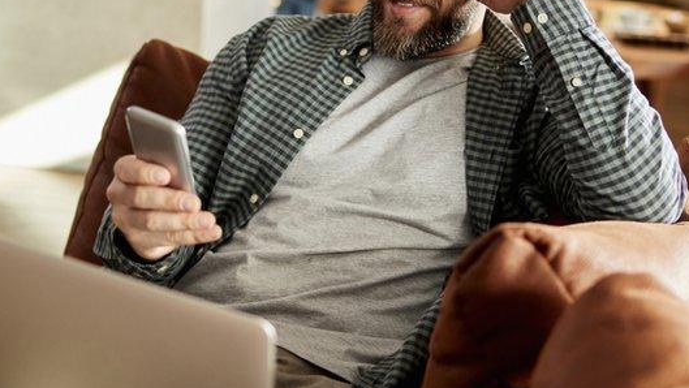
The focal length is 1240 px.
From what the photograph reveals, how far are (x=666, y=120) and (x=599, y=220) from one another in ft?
12.5

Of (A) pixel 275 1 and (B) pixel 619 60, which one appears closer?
(B) pixel 619 60

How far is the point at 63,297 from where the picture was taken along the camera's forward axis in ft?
3.52

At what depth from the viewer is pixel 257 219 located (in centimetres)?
169

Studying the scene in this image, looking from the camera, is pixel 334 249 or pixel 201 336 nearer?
pixel 201 336

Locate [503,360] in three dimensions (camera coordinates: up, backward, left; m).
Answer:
(-0.16, -1.18, -0.15)

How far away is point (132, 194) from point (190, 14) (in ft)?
7.53

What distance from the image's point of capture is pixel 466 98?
1.69 m

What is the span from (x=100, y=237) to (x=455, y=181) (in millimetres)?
473

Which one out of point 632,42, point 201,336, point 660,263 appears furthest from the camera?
point 632,42

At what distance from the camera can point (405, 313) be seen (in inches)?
62.2

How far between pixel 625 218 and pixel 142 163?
0.58 m

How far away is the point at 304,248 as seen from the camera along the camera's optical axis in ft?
5.35

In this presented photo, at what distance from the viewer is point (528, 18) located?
5.18ft

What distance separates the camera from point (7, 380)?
1.19m

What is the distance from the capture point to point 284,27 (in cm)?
182

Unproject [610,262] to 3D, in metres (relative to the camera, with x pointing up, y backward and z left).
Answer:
(-0.07, -1.19, -0.25)

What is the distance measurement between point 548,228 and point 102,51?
9.07ft

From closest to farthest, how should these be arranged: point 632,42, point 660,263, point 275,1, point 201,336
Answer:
point 201,336 → point 660,263 → point 632,42 → point 275,1

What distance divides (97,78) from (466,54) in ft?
7.21

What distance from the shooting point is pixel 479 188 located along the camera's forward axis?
164 centimetres

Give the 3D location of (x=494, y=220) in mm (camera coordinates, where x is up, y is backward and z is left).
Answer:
(-37, -1698, -205)

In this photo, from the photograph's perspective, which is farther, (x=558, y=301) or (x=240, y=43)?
(x=240, y=43)
